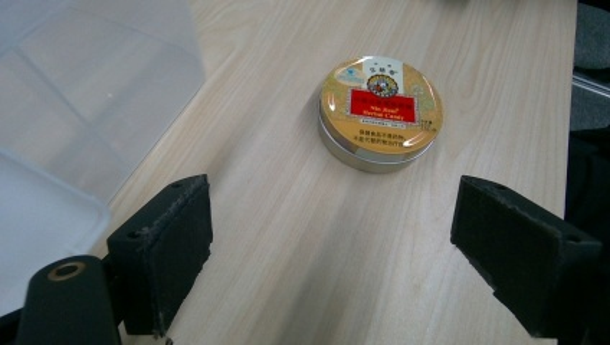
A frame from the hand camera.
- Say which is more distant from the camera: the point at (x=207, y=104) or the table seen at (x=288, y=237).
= point at (x=207, y=104)
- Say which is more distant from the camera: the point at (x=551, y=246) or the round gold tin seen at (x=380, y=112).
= round gold tin seen at (x=380, y=112)
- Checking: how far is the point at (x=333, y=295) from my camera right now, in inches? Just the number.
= 6.0
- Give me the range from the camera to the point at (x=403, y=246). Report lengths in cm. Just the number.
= 16.4
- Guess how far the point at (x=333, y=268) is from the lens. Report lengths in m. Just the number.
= 0.157
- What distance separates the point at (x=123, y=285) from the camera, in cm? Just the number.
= 6.4
